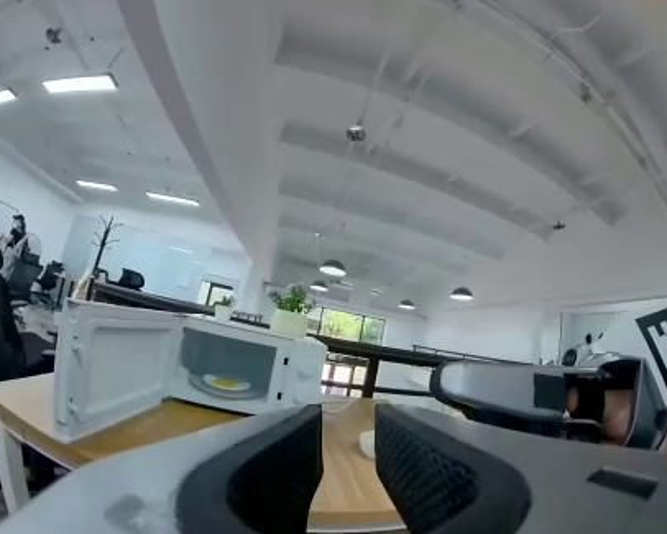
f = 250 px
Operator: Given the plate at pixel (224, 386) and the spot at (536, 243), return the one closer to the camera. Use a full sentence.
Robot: Of the plate at pixel (224, 386) and the spot at (536, 243), the lower depth value goes to the plate at pixel (224, 386).
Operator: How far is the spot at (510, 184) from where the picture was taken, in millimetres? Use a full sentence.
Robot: The camera is separated from the spot at (510, 184) by 3271 mm.
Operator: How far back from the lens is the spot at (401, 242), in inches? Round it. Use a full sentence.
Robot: Measured from the camera, the spot at (401, 242) is 207 in away.
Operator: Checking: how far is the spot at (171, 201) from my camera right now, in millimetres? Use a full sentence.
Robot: The spot at (171, 201) lies at roughly 4435 mm from the camera.
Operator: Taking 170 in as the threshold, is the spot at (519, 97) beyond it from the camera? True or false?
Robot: False.
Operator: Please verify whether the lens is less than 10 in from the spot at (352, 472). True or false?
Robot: False.
